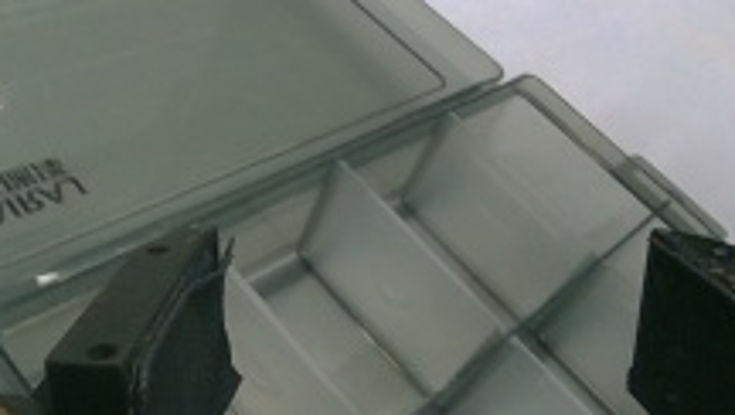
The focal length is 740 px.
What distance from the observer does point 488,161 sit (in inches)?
8.90

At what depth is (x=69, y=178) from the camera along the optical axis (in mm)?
218

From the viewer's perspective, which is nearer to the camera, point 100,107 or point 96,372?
point 96,372

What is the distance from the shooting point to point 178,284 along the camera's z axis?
3.04 inches

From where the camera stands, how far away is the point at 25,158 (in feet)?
0.714

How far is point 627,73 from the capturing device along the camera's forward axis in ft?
1.235

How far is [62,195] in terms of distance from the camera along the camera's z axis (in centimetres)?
21.3

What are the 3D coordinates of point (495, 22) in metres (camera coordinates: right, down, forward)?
(0.061, -0.088, 0.365)

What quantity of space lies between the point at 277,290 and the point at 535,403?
3.19 inches

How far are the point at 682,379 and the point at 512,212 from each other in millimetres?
139

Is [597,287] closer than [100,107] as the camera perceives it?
Yes

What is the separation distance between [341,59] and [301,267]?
11.0 centimetres

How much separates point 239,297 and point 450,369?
2.61 inches

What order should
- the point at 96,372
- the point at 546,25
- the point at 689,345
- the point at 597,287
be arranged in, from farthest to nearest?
the point at 546,25, the point at 597,287, the point at 689,345, the point at 96,372

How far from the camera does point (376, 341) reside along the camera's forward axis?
0.215 meters

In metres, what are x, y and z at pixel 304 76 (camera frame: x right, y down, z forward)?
(-0.024, -0.049, 0.287)

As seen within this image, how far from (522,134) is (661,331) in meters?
0.178

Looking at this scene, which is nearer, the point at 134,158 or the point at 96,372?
the point at 96,372

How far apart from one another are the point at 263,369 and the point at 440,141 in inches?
4.00

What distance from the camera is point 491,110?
0.860 ft

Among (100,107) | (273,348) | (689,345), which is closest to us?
(689,345)

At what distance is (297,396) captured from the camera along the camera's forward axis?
16.2 centimetres

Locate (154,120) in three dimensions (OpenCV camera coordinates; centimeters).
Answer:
(-7.0, -2.8, 24.5)
